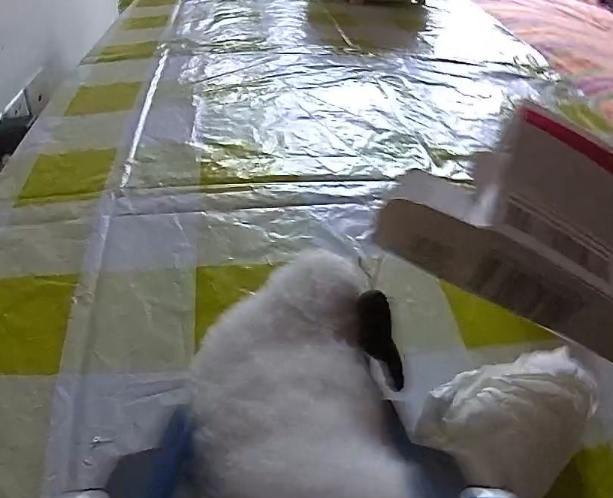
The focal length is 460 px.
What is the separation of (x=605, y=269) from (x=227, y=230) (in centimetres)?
17.1

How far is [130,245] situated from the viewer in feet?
0.69

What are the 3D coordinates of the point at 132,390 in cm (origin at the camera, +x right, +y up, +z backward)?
(-6.5, -5.2, -15.7)

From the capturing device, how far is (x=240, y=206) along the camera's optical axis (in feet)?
0.78

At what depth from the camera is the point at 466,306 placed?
20.0 cm

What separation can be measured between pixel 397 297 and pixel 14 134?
1.872 feet

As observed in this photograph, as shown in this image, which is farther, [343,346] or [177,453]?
[343,346]

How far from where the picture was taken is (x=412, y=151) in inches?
11.66

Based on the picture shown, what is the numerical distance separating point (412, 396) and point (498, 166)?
96 mm

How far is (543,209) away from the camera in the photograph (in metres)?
0.10

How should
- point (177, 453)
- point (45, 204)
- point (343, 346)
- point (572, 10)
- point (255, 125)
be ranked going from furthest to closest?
point (572, 10), point (255, 125), point (45, 204), point (343, 346), point (177, 453)

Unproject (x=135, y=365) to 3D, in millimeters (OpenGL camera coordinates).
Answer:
(-66, -44, -165)

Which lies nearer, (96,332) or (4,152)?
(96,332)

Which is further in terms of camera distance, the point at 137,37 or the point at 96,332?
the point at 137,37

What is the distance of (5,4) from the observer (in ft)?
1.66

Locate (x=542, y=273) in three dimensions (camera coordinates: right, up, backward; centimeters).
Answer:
(5.7, -0.5, -10.2)

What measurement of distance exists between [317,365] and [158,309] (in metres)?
0.10

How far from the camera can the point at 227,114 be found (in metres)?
0.31

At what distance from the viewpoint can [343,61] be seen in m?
0.41

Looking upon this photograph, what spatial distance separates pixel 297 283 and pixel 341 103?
0.809 ft

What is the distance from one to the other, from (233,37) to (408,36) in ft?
0.67

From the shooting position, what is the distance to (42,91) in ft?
2.20

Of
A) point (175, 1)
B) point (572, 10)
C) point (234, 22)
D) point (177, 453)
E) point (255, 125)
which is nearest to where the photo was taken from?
point (177, 453)
